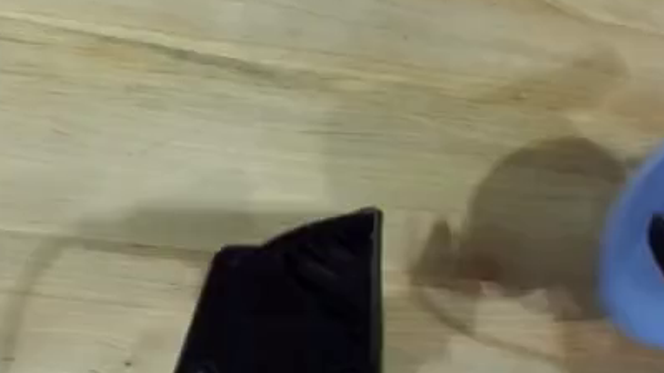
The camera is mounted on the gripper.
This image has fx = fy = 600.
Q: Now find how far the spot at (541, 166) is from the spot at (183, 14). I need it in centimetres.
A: ~29cm
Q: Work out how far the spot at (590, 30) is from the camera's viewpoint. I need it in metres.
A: ~0.50m
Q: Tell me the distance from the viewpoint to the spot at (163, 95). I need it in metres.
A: ~0.43m
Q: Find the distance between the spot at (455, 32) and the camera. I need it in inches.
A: ~19in
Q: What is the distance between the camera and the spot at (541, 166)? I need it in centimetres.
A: ~47cm
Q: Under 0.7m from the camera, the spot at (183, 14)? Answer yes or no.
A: Yes
